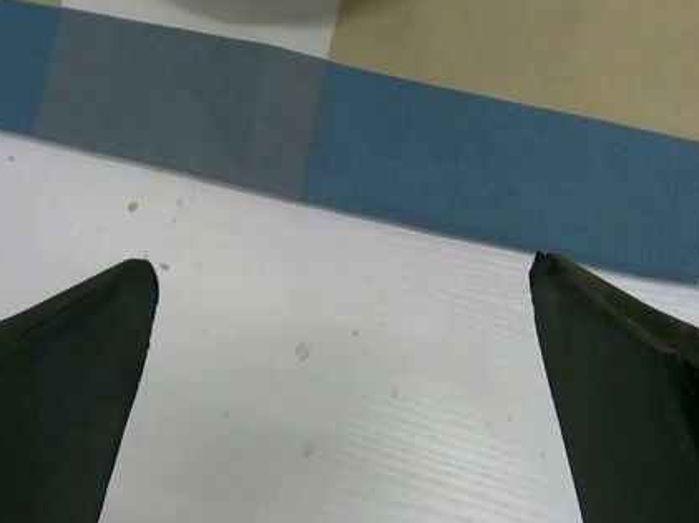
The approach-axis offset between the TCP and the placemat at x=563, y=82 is fourteen centimetres.
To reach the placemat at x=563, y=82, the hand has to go right.
